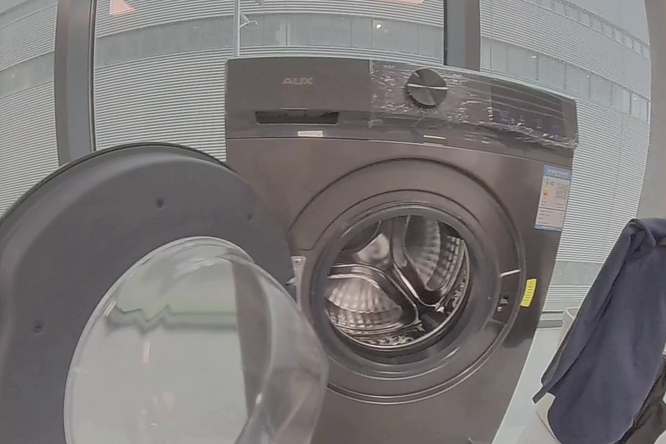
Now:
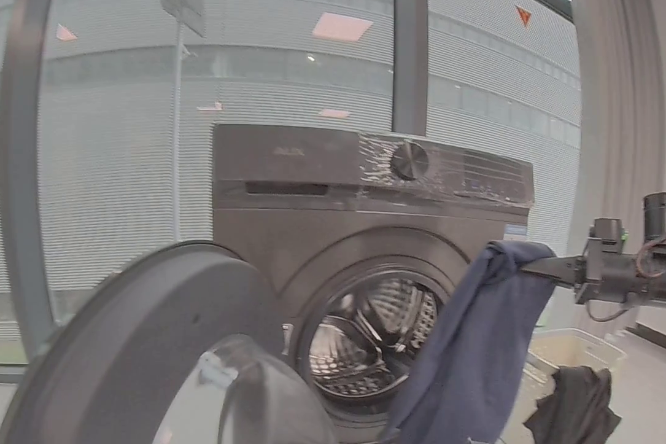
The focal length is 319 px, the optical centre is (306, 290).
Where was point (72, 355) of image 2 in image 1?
[33, 207]
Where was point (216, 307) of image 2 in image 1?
[186, 200]
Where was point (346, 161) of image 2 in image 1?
[357, 88]
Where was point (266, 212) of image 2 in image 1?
[278, 142]
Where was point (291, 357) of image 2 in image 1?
[302, 288]
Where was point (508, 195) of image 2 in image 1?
[546, 131]
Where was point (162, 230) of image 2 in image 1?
hidden
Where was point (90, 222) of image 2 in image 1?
hidden
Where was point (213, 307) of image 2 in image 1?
[183, 199]
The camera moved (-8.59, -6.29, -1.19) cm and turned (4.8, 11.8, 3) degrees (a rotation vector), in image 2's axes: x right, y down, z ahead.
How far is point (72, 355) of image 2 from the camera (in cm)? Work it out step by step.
In image 1: (33, 207)
Lens distortion: too large to triangulate
Depth by eye: about 13.5 cm
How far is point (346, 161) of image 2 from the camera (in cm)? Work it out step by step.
In image 1: (357, 88)
Lens distortion: too large to triangulate
Depth by eye: about 44.2 cm
